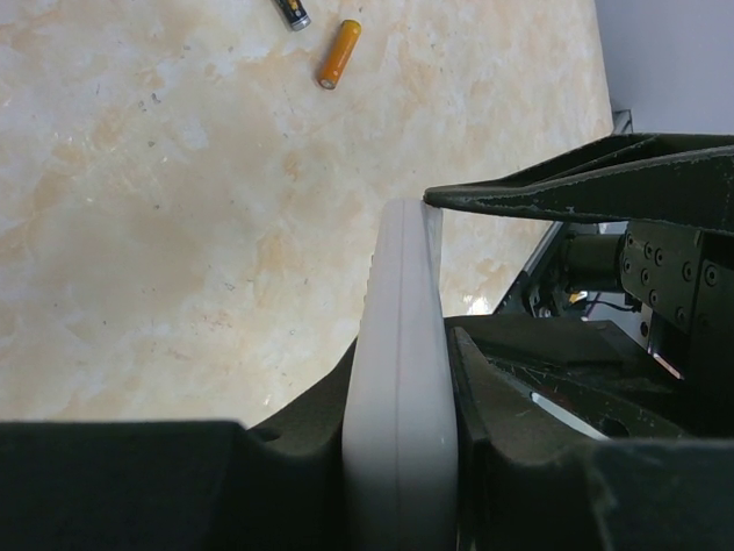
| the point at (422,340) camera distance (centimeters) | 8.5 |
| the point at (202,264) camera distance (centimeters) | 23.8 |
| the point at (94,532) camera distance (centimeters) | 3.4 |
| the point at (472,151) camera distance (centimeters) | 40.0 |
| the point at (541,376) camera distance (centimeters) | 16.1 |
